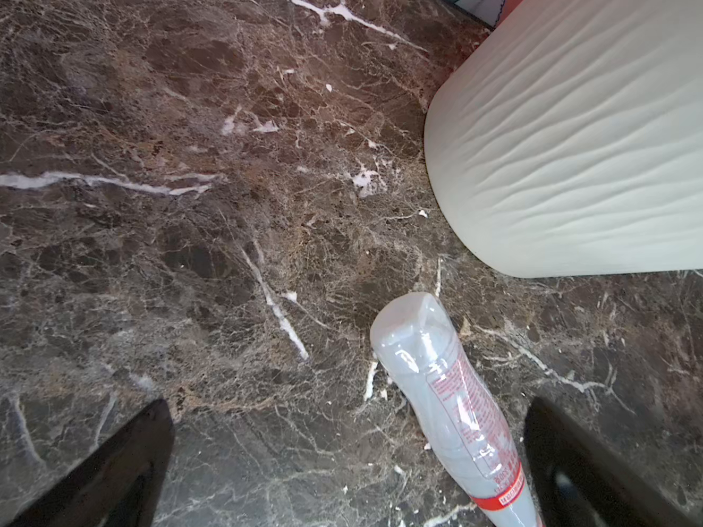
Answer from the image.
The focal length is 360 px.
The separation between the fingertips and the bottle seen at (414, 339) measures 13.2 cm.
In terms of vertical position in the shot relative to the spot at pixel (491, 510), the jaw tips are further up.
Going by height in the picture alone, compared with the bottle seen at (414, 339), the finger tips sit lower.
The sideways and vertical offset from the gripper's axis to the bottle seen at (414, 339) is 4.1 cm to the right and 7.5 cm down.
